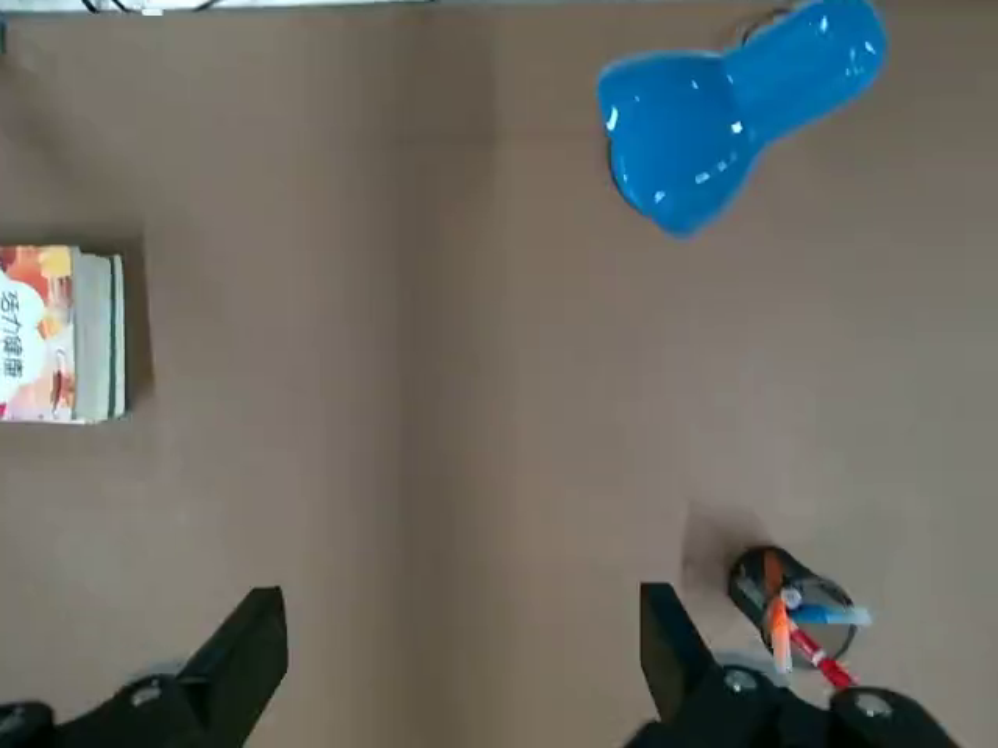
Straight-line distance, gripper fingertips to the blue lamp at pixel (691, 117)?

27.0 centimeters

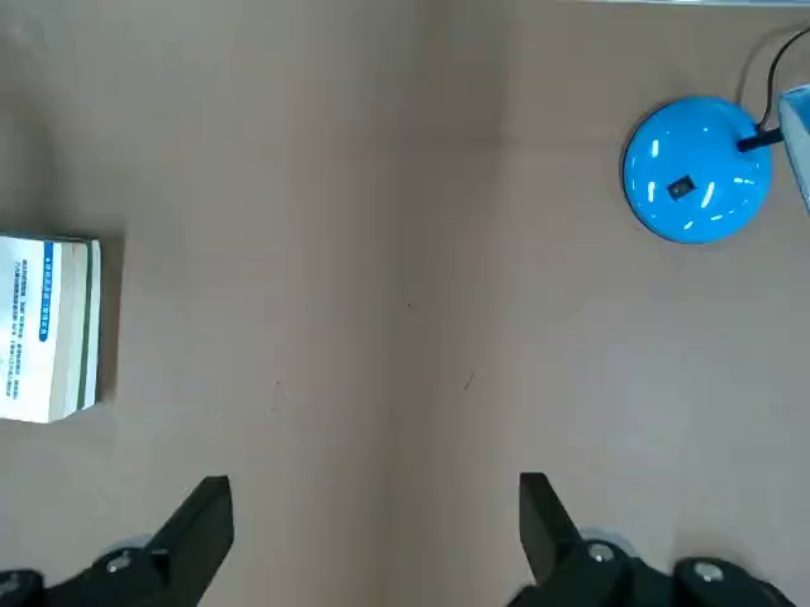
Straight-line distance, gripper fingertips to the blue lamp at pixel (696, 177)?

44.7 centimeters

